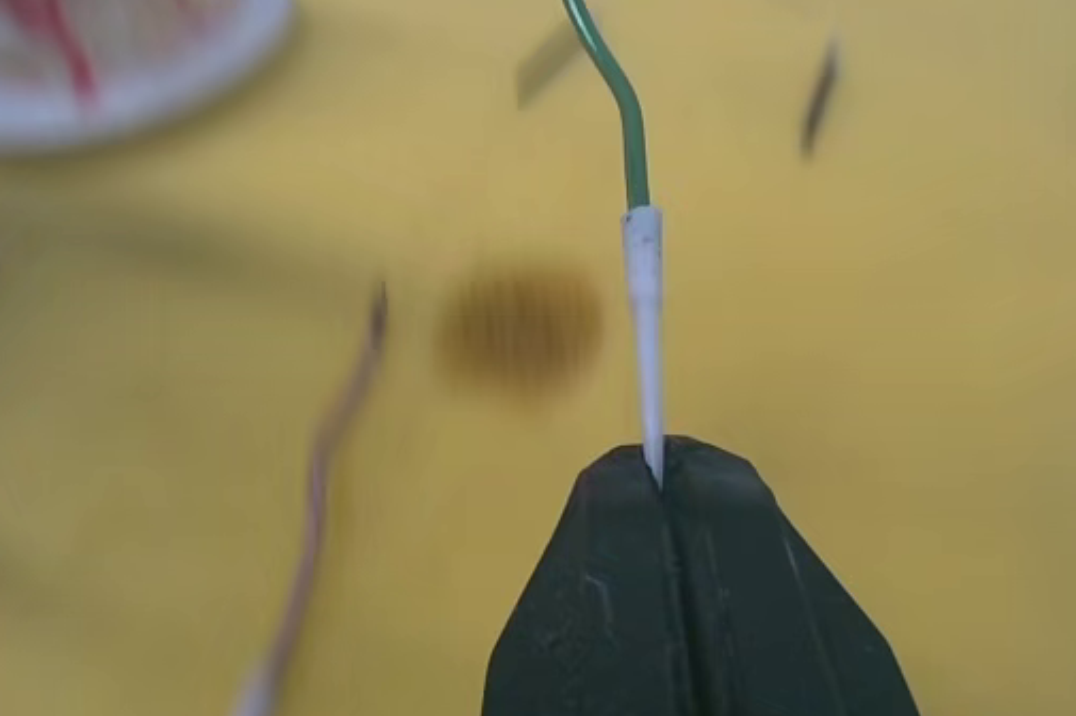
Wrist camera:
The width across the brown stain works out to 3 centimetres.
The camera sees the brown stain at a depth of 17 centimetres.
